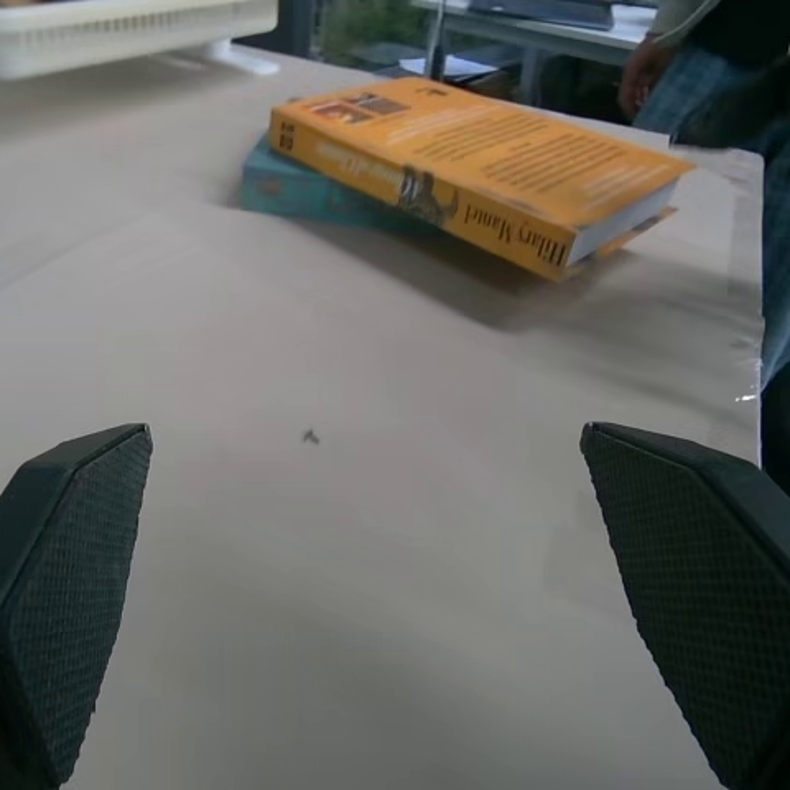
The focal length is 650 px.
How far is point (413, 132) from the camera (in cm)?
42.4
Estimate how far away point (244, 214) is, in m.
0.445
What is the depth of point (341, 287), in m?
0.379
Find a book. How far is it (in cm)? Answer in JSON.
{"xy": [548, 193], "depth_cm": 36.1}
